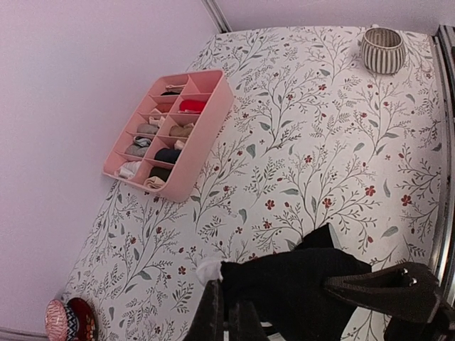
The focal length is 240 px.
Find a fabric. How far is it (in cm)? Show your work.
Location: (126, 170)
Endpoints: (121, 177), (137, 161)
Size in pixels = sqrt((137 - 121)^2 + (177 - 161)^2) = 23 px
Real size ≈ 5.1 cm
Distance from the camera = focal length * real size / size in pixels = 240 * 5.1 / 23 = 53.2 cm
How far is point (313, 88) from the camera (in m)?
0.48
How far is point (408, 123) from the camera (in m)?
0.35
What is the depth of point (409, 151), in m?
0.33
